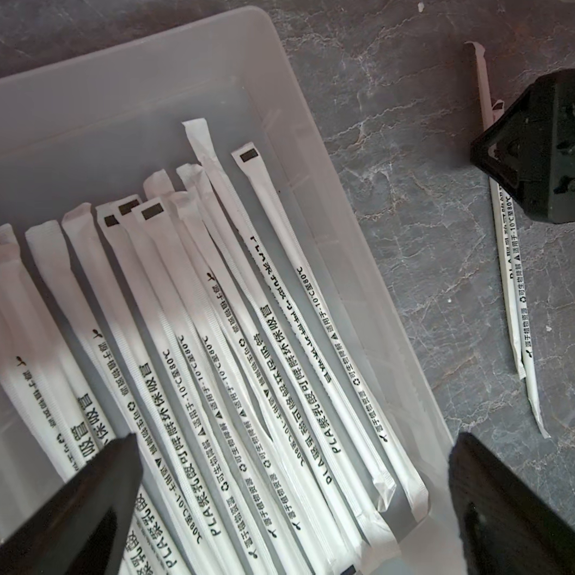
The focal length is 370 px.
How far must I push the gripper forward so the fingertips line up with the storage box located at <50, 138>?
About 12.9 cm.

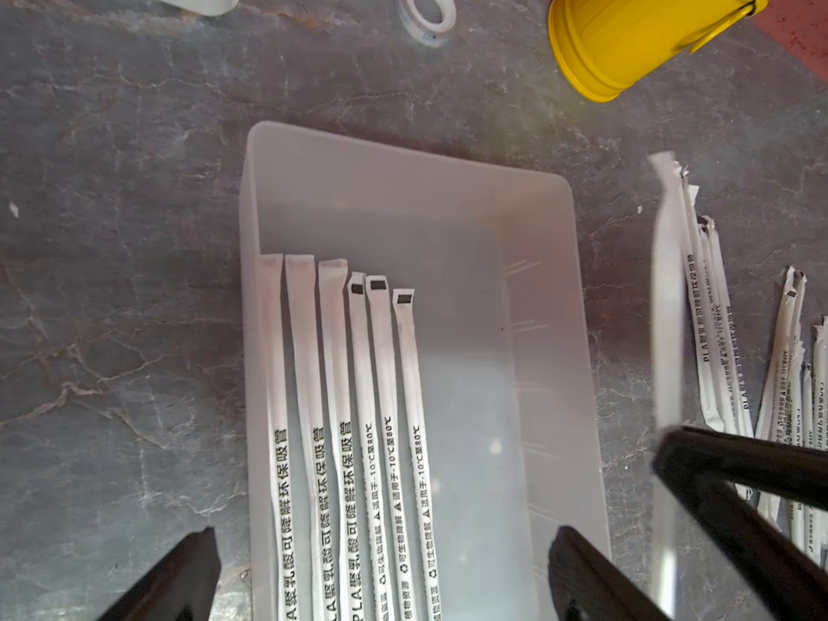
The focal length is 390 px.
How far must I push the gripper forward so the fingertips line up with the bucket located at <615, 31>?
About 27.3 cm.

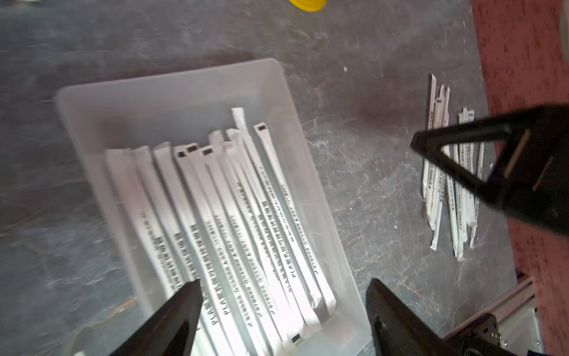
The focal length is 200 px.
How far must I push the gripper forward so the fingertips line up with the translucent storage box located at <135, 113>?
About 13.8 cm.

